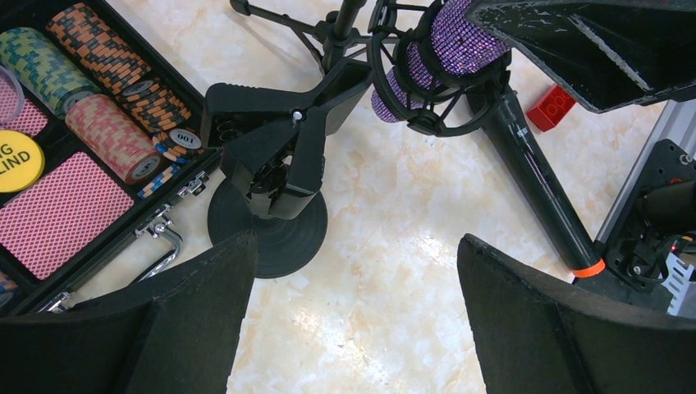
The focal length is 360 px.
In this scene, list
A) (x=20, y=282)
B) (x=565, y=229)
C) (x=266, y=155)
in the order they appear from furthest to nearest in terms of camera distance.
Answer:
(x=565, y=229)
(x=20, y=282)
(x=266, y=155)

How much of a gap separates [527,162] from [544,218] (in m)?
0.067

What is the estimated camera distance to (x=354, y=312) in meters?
0.342

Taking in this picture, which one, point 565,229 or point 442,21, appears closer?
point 442,21

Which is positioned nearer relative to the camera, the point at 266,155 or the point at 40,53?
the point at 266,155

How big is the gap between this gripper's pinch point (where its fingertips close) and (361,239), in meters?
0.208

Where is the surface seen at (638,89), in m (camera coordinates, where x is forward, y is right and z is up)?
(0.142, 0.115, 0.043)

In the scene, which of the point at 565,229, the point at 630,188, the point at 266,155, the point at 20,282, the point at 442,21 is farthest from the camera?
the point at 630,188

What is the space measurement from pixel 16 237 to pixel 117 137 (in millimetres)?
110

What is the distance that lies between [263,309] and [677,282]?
48.4cm

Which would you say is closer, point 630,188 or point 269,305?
point 269,305

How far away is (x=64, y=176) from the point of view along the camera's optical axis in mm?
289

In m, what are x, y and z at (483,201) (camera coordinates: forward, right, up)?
(0.392, 0.143, -0.005)

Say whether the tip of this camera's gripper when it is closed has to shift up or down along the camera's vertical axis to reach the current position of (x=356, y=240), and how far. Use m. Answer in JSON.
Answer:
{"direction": "down", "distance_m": 0.024}

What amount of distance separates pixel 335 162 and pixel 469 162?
0.152m

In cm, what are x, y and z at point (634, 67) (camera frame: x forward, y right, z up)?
(13.7, 11.0, 5.0)

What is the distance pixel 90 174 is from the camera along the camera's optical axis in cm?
29.3

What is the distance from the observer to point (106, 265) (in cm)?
30.3

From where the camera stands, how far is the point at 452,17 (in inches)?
7.35

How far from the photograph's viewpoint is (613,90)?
0.496ft

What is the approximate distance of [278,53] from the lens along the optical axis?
0.371 m

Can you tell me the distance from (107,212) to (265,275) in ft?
0.463

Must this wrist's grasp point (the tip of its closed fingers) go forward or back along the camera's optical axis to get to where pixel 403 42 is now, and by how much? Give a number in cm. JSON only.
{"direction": "forward", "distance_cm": 6.0}

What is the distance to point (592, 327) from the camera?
0.064 meters

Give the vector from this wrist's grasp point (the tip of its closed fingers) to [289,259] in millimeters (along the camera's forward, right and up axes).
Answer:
(178, -59, -39)

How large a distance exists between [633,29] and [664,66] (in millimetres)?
22

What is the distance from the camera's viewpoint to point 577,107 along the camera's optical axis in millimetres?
443
